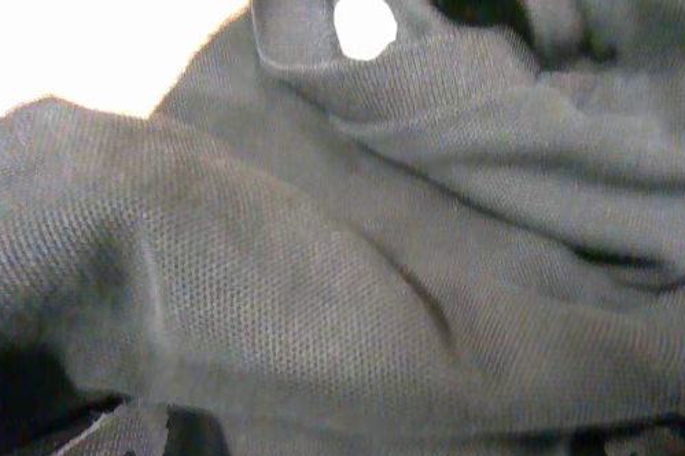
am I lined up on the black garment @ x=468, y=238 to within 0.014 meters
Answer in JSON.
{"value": false}
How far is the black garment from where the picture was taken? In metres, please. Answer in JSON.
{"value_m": 0.111}
